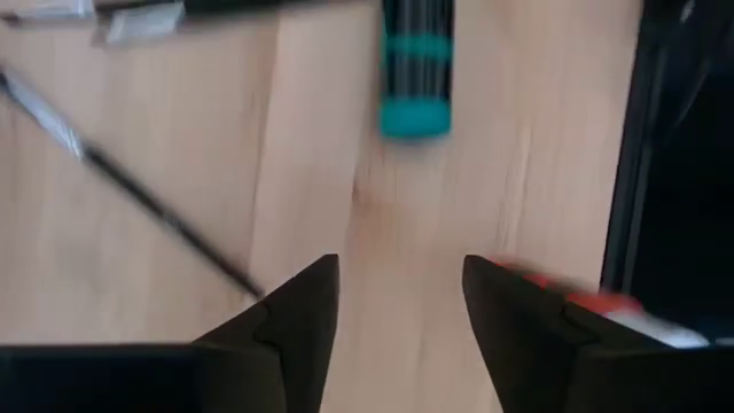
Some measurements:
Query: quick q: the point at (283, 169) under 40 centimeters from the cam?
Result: yes
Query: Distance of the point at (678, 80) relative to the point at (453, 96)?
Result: 12.8 centimeters
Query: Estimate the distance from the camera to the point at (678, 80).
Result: 20.4 centimeters
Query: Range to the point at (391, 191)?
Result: 19.4 centimeters
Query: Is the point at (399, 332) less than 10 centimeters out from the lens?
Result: no
